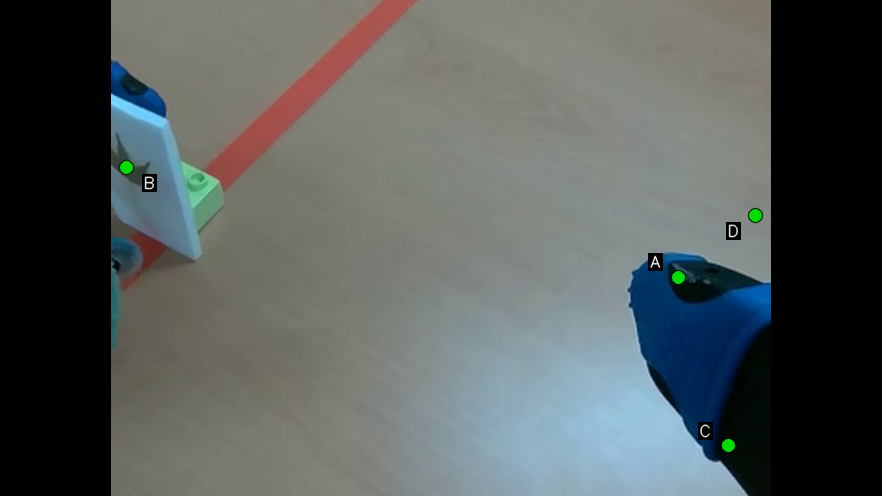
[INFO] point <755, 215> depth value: 0.394 meters
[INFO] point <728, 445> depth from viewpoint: 0.094 meters
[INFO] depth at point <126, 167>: 0.287 meters
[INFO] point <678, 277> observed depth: 0.098 meters
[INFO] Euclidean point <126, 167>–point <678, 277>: 0.265 meters
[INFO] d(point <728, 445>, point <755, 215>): 0.340 meters
